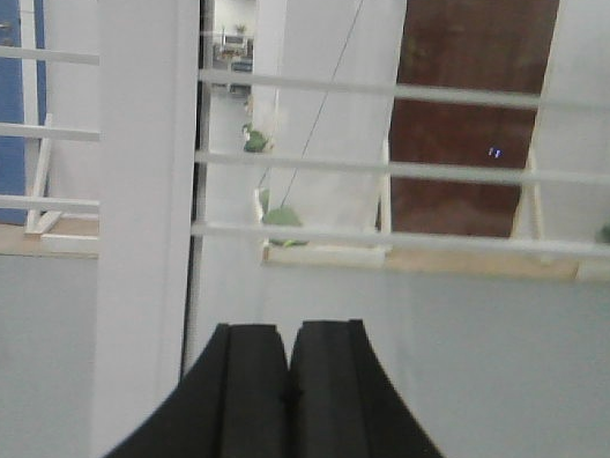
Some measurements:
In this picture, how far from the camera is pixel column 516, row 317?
approx. 57.8 centimeters
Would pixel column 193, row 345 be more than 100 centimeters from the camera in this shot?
no
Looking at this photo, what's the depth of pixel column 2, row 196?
approx. 50.8 centimeters
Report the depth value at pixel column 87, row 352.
approx. 54.1 centimeters
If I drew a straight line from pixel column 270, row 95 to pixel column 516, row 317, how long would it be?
approx. 32.7 centimeters
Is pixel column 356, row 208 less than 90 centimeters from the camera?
yes
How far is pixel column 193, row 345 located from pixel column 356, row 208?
approx. 20.7 centimeters
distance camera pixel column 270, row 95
approx. 48.3 centimeters
